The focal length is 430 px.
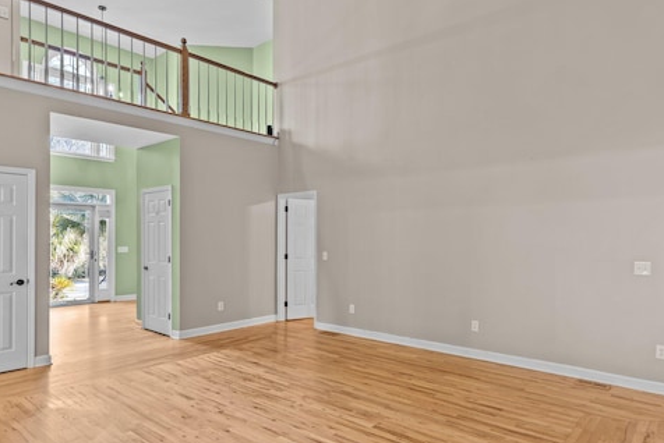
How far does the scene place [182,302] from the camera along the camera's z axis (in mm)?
5877

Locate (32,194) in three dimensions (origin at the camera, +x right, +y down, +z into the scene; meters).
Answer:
(-3.12, -0.27, 4.64)

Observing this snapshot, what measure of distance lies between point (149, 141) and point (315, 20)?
3.00 meters

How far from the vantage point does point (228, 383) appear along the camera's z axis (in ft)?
13.1

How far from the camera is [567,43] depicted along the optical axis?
429cm

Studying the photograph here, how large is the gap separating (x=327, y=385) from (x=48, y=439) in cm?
214

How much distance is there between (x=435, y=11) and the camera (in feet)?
17.5

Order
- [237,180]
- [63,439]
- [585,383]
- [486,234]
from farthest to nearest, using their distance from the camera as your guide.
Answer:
1. [237,180]
2. [486,234]
3. [585,383]
4. [63,439]

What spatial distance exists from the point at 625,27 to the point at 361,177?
3.21 meters

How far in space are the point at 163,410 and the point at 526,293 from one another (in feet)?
11.8

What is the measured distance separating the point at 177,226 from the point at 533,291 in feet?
14.8

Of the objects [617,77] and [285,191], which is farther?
[285,191]

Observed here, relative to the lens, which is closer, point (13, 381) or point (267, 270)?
point (13, 381)

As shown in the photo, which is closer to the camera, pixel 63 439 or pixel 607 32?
pixel 63 439

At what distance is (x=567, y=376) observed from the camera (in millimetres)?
4086

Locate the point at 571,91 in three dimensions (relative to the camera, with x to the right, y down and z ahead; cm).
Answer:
(233, -126, 426)

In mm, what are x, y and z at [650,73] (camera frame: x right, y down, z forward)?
(2805, -1297, 3835)

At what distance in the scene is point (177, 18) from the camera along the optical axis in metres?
7.96

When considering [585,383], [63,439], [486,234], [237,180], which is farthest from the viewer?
[237,180]

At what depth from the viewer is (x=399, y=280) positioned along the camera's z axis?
18.0ft

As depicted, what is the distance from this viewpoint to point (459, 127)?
16.6 ft

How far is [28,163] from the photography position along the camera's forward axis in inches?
183

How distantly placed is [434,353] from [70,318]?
20.2 ft
